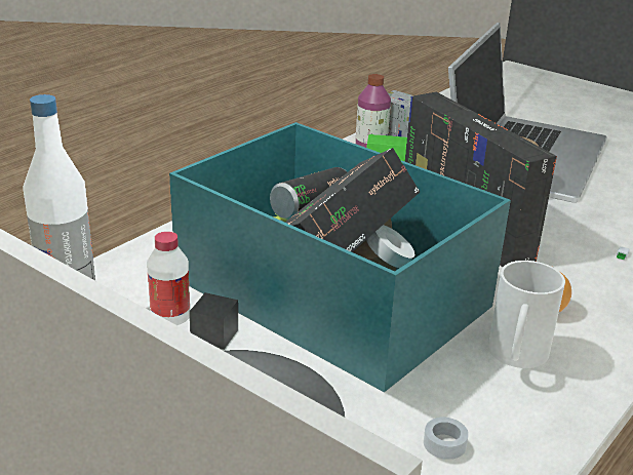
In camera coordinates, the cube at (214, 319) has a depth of 1.11 m.
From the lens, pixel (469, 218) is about 1.21 m away.
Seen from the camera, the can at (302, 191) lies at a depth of 1.22 m.
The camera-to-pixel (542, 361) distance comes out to 1.12 m.
